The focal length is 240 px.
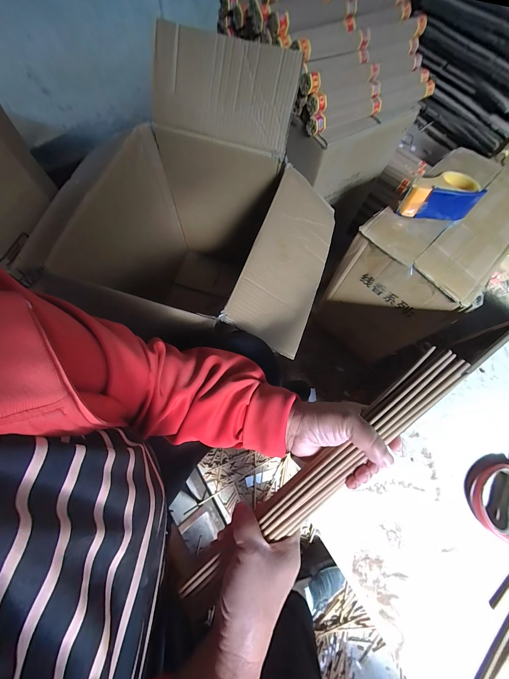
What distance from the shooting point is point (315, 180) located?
606mm

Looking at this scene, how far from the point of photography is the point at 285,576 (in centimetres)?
21.2

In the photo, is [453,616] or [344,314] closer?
[453,616]

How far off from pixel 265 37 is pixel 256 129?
15.1cm

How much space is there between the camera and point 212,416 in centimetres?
26.3

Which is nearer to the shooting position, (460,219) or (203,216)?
(460,219)

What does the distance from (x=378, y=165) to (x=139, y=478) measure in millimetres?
918

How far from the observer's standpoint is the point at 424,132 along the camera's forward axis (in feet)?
4.150

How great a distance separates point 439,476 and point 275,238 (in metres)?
0.455

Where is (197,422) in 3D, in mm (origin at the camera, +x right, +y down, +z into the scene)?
(-61, 90, 262)

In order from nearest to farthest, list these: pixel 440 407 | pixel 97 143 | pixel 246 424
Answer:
1. pixel 246 424
2. pixel 440 407
3. pixel 97 143

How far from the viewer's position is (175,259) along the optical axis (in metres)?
0.960

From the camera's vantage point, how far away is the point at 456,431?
34.5 cm

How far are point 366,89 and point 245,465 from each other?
38.17 inches

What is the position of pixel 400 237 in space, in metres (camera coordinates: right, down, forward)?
(0.305, -0.212, 0.507)

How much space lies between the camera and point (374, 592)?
0.913 feet

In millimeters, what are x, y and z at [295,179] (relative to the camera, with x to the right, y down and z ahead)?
(92, -360, 546)

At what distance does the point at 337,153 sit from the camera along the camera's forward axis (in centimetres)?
55.2

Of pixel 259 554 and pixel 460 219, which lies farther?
pixel 460 219

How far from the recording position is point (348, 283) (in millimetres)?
645

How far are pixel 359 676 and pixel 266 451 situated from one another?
763 millimetres

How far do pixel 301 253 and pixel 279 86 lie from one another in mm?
321

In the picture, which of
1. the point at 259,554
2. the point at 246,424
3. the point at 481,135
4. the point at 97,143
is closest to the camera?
the point at 259,554
